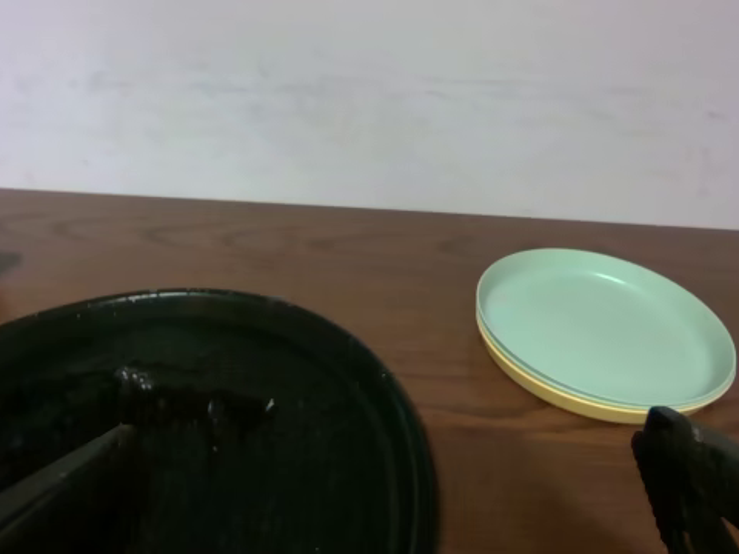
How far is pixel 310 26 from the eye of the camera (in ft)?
1.730

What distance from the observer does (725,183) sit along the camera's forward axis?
55.9cm

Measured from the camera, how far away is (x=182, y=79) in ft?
1.875

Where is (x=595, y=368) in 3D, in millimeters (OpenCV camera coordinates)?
(167, 68, 366)

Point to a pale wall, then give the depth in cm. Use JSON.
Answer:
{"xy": [351, 93], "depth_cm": 55.8}

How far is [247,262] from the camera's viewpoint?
1.677 ft

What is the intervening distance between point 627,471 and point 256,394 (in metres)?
0.239

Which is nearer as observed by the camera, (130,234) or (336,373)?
(336,373)

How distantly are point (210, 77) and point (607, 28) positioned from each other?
42.9 cm

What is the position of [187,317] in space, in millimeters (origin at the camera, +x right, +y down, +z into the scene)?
(-147, 33, 407)

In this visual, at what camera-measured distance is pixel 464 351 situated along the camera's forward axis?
39.1cm

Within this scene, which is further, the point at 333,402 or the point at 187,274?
the point at 187,274

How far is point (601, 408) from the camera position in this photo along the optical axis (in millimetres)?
317

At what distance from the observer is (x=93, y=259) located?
0.513 meters

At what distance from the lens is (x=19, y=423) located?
0.318m

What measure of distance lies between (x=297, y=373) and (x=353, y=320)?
7.9 centimetres

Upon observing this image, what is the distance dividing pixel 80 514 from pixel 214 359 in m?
0.303

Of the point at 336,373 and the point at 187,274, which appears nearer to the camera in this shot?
the point at 336,373
